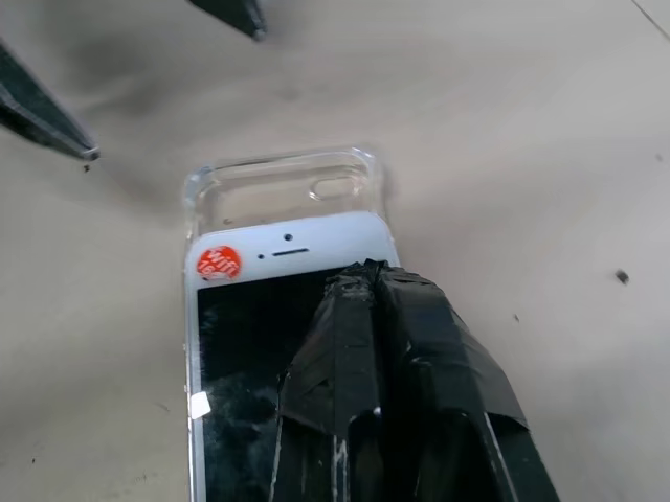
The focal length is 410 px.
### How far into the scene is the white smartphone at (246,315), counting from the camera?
10.7 centimeters

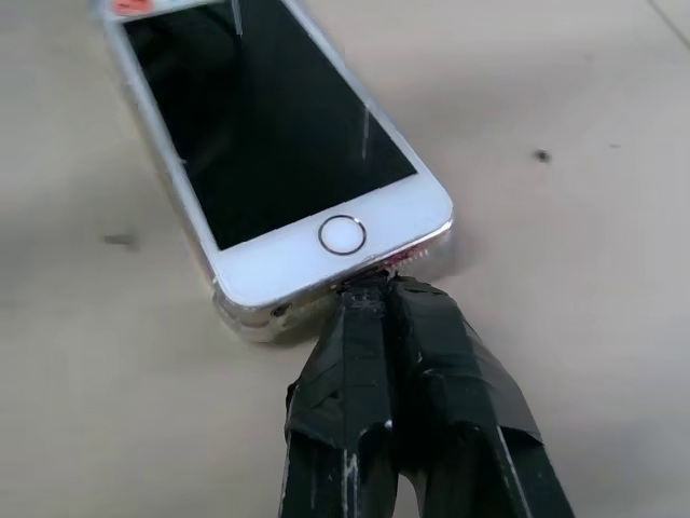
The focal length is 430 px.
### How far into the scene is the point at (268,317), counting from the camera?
9.0 centimeters

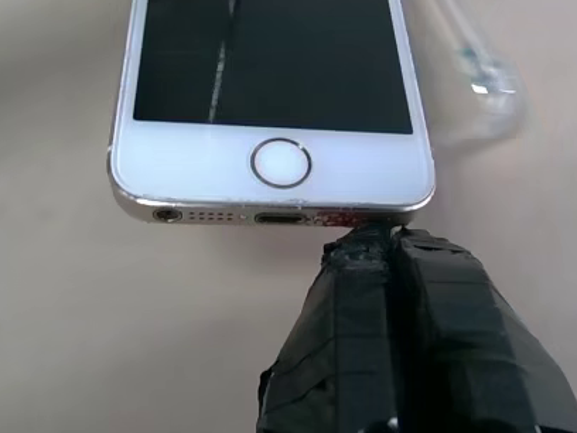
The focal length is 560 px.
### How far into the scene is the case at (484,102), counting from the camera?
13.3 centimeters

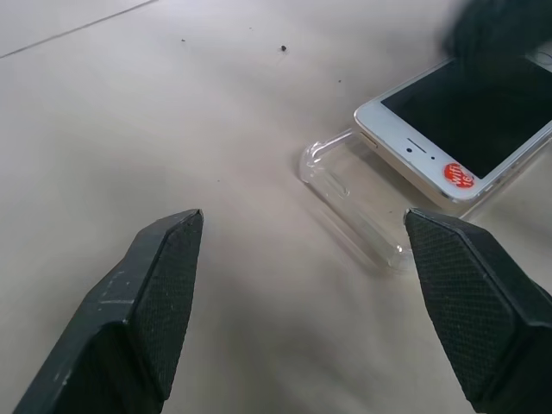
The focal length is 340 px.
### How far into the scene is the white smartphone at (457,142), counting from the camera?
13.1 centimeters

